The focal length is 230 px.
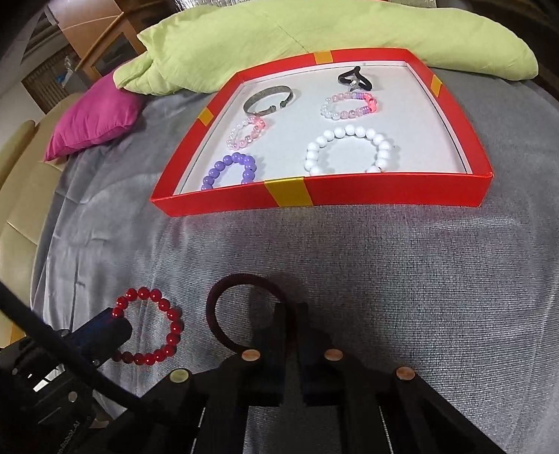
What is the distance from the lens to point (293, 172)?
0.17 m

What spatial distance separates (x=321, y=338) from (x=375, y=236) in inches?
2.77

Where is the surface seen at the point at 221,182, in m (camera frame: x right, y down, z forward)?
(-0.052, -0.040, 0.202)

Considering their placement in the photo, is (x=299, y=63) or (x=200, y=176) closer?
(x=200, y=176)

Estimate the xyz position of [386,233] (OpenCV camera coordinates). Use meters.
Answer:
(0.063, 0.003, 0.126)

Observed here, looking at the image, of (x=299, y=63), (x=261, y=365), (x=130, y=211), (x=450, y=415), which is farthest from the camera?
(x=299, y=63)

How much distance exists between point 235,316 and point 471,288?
140mm

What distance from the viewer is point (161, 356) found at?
0.13m

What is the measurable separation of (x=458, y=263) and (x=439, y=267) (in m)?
0.01

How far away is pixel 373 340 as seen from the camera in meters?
0.10

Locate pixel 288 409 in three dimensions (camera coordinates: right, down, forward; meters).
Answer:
(0.004, 0.095, 0.093)

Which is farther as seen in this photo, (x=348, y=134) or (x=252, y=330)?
(x=348, y=134)

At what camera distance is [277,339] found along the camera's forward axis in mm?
85

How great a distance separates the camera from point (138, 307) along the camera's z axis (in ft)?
0.55

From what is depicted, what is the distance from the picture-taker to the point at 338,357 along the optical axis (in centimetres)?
7.2

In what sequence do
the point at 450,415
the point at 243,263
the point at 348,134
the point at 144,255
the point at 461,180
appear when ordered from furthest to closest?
the point at 144,255, the point at 348,134, the point at 243,263, the point at 461,180, the point at 450,415

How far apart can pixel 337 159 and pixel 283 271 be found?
0.304 feet

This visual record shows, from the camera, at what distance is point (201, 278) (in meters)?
0.16

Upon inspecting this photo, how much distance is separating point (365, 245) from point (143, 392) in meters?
0.20

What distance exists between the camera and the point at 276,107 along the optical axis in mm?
244

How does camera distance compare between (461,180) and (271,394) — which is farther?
(461,180)

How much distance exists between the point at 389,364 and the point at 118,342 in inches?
6.43

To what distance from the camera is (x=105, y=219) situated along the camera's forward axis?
28.6 centimetres
